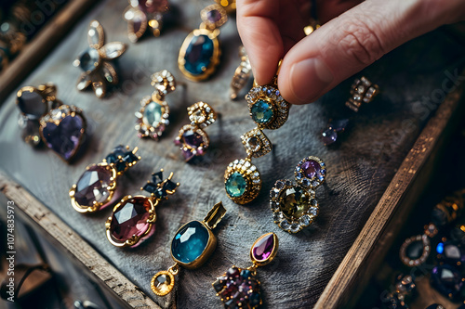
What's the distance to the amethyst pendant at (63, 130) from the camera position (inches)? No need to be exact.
10 in.
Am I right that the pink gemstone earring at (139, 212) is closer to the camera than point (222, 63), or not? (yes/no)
Yes.
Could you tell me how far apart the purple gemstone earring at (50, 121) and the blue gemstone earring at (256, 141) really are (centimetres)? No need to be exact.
9 cm.
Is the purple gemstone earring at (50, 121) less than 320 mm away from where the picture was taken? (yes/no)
Yes.
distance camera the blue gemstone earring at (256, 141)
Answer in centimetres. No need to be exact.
23 cm.
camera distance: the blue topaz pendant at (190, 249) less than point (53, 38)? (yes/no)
Yes.
